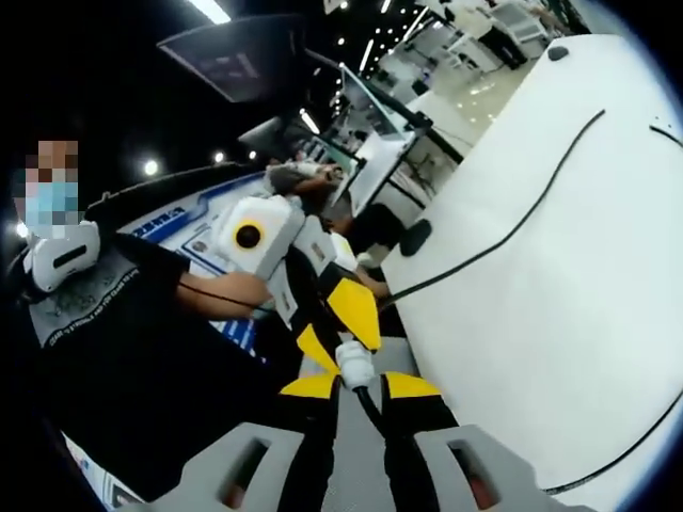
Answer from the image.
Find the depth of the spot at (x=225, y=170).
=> Around 284 cm.
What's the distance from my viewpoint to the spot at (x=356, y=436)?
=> It's 24 cm away.
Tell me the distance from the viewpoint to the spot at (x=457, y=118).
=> It's roughly 162 cm from the lens.
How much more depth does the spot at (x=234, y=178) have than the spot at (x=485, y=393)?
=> 278 cm behind.
